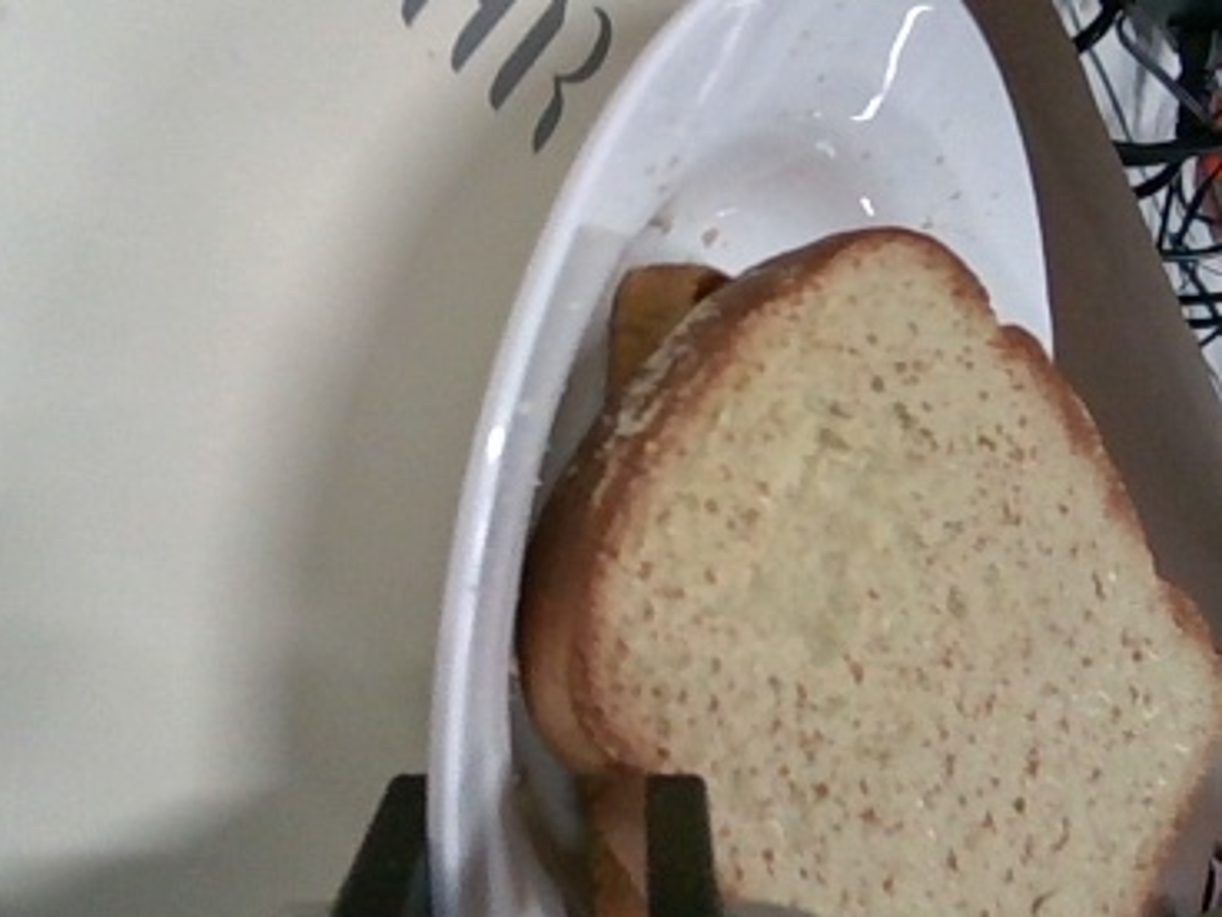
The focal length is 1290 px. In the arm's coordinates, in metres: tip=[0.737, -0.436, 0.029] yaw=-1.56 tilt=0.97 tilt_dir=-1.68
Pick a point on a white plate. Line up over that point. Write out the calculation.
White plate: pixel (821, 98)
Going straight down, the gripper lands at: (544, 849)
Offset right in the image ≈ 0.090 m
Offset up in the image ≈ 0.094 m
Image right, in the arm's axes = (cos(yaw), sin(yaw)) = (cos(-1.56), sin(-1.56)) = (0.011, -1.000)
Image up, in the arm's axes = (-sin(yaw), cos(yaw)) = (1.000, 0.011)
Move = offset right × image right + offset up × image up = 0.090 × (0.011, -1.000) + 0.094 × (1.000, 0.011) = (0.095, -0.089) m
Target = tip + move = (0.737, -0.436) + (0.095, -0.089) = (0.832, -0.525) m
Length of the move = √(0.095² + (-0.089)²) = 0.130 m
Lined up already (within 0.02 m)? 0.130 ≥ 0.02, so no
